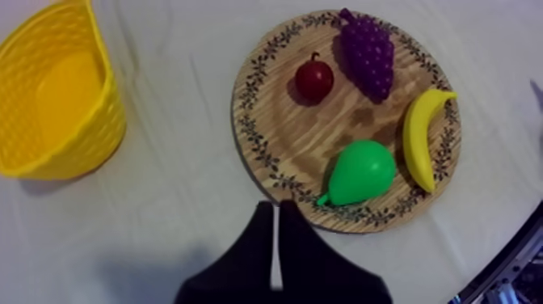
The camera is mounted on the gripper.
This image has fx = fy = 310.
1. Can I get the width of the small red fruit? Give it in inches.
2 in
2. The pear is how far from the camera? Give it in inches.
13 in
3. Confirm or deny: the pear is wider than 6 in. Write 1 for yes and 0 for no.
0
